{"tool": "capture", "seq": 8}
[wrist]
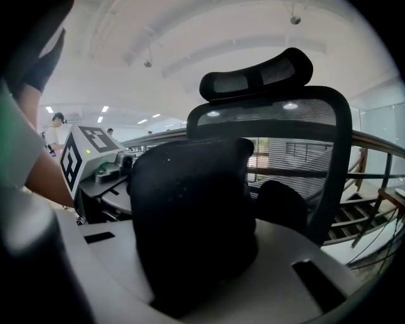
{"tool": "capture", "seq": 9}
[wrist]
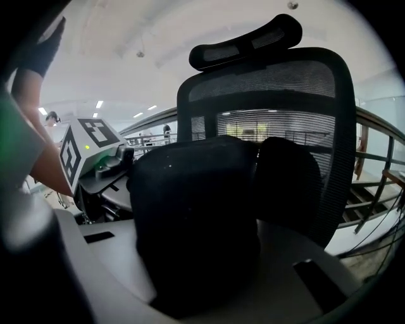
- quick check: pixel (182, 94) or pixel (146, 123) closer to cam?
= pixel (182, 94)
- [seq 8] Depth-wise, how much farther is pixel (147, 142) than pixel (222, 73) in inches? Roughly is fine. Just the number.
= 19
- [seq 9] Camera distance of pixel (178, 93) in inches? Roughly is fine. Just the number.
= 13
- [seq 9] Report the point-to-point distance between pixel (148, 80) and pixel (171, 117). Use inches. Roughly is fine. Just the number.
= 154
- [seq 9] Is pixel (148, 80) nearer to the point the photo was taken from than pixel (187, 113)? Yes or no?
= no
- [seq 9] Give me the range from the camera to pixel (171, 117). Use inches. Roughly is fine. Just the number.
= 21
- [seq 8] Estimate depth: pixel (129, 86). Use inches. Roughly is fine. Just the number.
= 89
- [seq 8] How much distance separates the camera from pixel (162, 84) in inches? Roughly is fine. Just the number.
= 116
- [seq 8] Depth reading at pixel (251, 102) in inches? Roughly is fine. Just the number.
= 10
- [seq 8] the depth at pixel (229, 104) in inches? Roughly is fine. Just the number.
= 12
